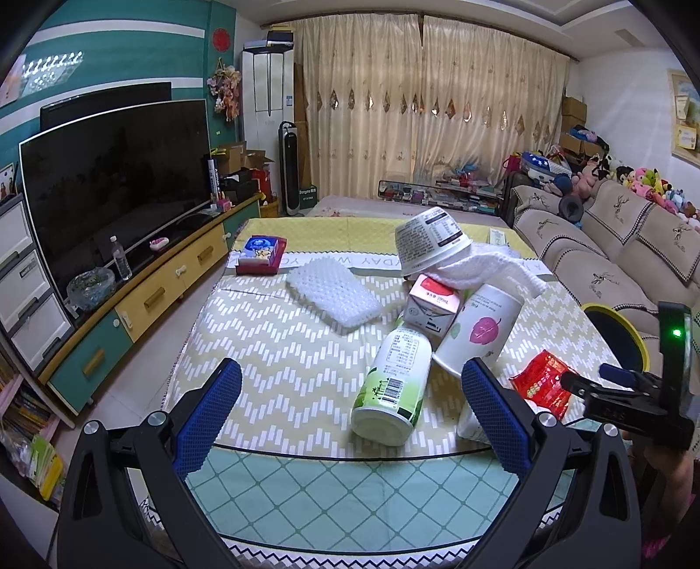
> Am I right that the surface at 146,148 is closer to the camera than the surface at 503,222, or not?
yes
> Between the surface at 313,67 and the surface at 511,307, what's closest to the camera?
surface at 511,307
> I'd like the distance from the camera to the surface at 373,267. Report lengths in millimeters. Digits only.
433
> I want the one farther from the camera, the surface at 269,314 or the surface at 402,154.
surface at 402,154
